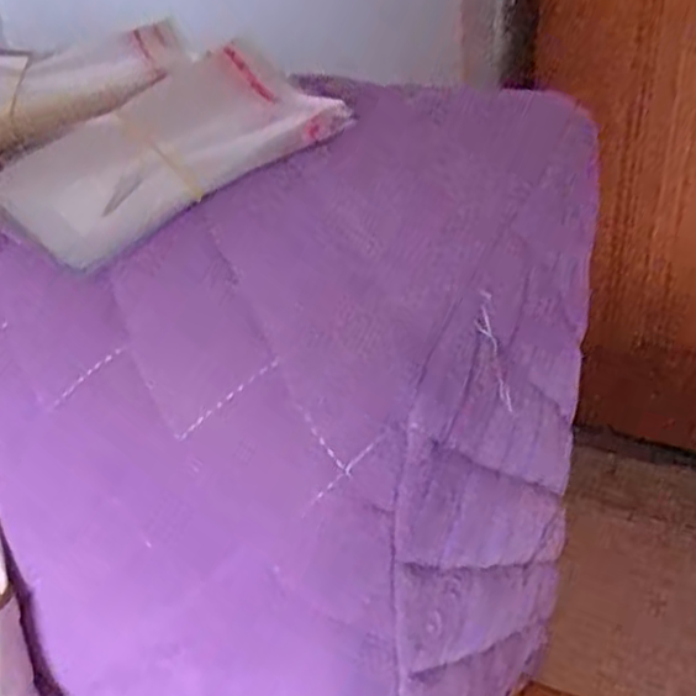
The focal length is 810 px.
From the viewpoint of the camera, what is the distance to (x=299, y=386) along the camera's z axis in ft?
0.612

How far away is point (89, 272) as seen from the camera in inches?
9.00

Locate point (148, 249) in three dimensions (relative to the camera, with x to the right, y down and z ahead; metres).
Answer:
(-0.057, -0.028, 0.233)

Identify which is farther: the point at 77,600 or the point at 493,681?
the point at 493,681

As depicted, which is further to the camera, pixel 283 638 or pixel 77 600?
pixel 77 600

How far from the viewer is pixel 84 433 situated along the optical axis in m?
0.210

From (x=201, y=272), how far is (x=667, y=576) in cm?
107.9

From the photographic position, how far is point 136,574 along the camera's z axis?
21.8cm

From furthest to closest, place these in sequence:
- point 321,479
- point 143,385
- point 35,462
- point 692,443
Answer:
point 692,443, point 35,462, point 143,385, point 321,479

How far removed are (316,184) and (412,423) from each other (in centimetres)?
8.4

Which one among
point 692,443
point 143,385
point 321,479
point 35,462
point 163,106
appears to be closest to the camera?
point 321,479

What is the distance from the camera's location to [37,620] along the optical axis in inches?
9.88

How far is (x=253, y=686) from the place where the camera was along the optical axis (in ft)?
0.690

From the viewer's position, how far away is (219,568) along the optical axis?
0.200m

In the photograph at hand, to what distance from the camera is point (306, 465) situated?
0.180m

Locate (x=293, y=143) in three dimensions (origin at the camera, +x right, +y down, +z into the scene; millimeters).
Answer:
(-17, -64, 256)

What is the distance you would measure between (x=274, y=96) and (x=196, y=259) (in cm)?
8.1

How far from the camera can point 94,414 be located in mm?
209

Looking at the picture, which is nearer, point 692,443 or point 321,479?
point 321,479

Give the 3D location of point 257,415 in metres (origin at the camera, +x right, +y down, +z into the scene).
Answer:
(-0.021, 0.015, 0.186)

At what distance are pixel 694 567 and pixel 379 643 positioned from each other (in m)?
1.061

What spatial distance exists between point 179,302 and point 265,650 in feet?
0.305

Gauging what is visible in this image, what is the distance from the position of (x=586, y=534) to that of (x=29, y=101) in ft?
3.618
